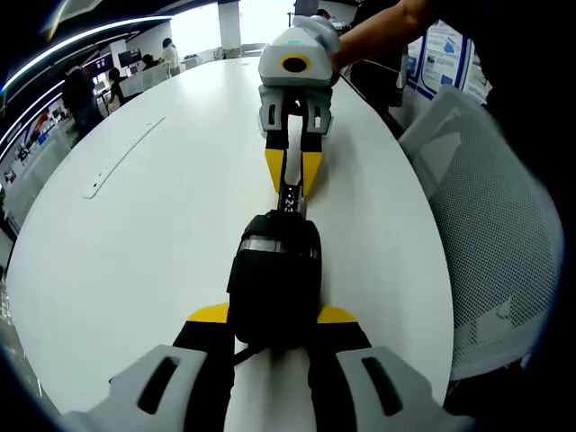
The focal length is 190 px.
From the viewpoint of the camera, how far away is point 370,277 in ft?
0.552

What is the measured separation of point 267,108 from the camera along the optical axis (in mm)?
184

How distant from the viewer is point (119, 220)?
198 millimetres

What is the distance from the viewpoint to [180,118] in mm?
378

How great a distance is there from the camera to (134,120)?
42.9cm

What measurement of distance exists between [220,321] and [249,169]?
207mm

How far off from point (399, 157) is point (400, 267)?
224mm

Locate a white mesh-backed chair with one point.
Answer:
(487, 235)

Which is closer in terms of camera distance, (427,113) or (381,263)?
(381,263)

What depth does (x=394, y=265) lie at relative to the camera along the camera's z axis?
17.5cm

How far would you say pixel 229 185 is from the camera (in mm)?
234

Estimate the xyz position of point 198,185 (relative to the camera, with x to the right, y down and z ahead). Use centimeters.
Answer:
(-11.0, -4.6, 23.4)

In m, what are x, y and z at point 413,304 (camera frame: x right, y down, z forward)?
(0.137, 0.087, 0.149)

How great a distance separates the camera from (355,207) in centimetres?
21.9

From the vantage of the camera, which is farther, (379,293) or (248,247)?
(379,293)

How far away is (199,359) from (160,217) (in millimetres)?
199

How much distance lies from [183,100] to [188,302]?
0.623 meters

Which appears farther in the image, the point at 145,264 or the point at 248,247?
the point at 145,264
